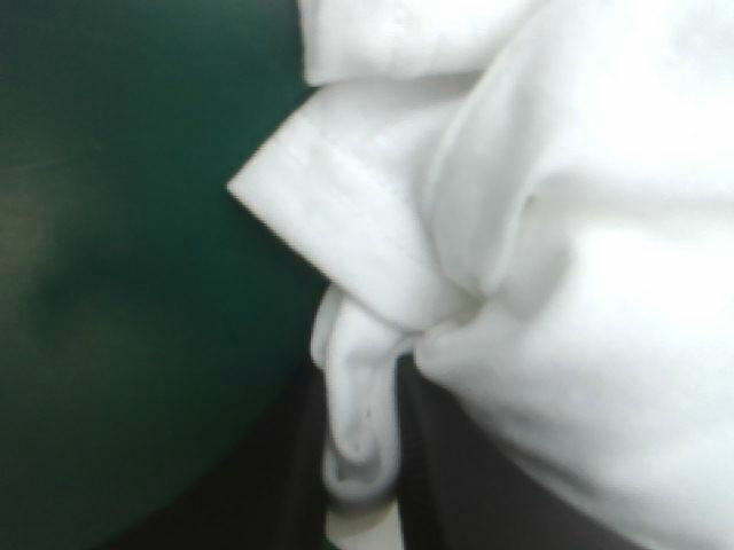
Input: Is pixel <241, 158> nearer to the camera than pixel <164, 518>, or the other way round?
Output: pixel <164, 518>
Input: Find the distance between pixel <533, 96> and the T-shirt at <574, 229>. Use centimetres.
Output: approx. 2.0 cm
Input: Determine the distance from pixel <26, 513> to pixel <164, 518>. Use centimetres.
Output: approx. 8.1 cm
